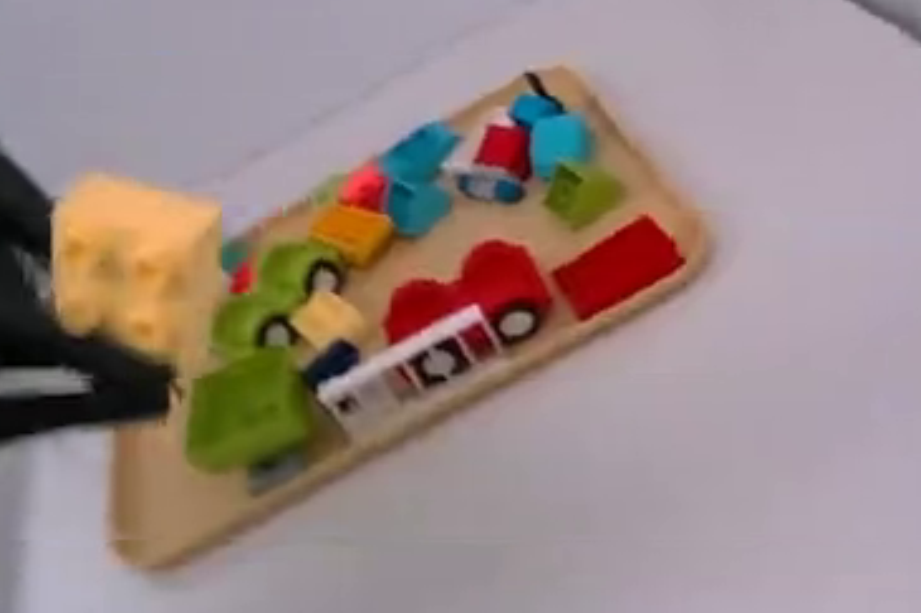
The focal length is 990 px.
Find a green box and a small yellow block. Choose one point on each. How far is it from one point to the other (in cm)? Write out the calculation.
Green box: at (251, 404), depth ~ 56.5 cm
Small yellow block: at (359, 233), depth ~ 65.2 cm
Offset across the image ~ 11.6 cm
Depth offset = 65.2 - 56.5 = 8.7 cm
Total distance = sqrt(offset across the image**2 + depth offset**2) = sqrt(11.6**2 + 8.7**2) = 14.5 cm
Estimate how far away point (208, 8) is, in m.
0.765
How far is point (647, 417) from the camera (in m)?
0.486
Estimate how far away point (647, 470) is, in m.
0.464
